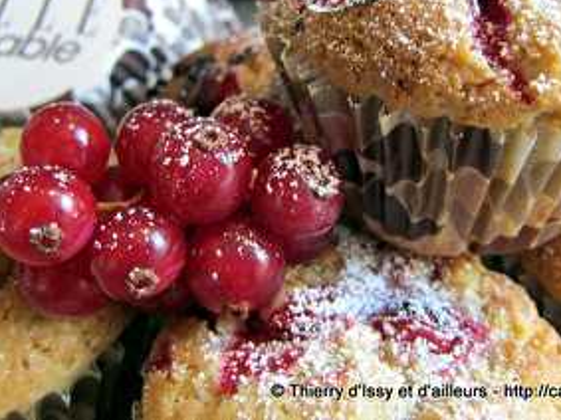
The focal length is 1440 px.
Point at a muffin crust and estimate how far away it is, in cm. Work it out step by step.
Pixel: (365, 343)
Edges: (151, 359), (552, 331)
Size in the image = √((552 − 151)² + (359 − 331)²) = 402 px
Real size ≈ 6.3 cm
Distance from the camera = focal length × real size / size in the image = 1440 × 6.3 / 402 = 22.6 cm
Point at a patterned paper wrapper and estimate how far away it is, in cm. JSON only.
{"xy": [454, 171], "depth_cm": 23.0}
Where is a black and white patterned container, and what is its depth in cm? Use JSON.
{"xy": [48, 36], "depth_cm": 31.7}
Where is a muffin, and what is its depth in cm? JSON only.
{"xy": [484, 58], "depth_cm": 21.7}
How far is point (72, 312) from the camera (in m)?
0.221
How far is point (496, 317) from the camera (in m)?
0.235
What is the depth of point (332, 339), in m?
0.224
